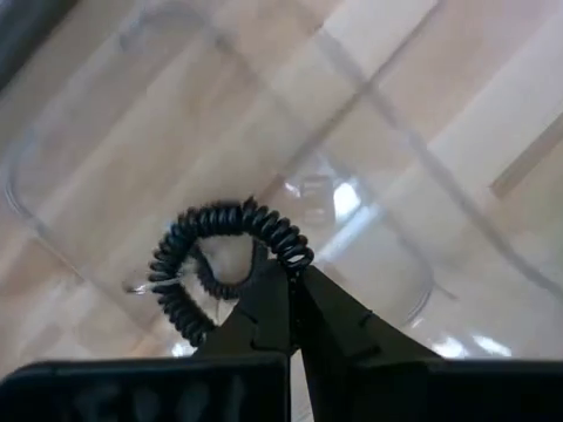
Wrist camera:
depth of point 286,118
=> 22.5 centimetres
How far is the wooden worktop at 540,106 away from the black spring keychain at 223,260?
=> 21.3 centimetres
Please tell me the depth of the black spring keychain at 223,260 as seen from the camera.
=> 23.1 centimetres
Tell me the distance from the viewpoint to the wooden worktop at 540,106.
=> 23.6 centimetres
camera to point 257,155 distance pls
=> 22.6 centimetres
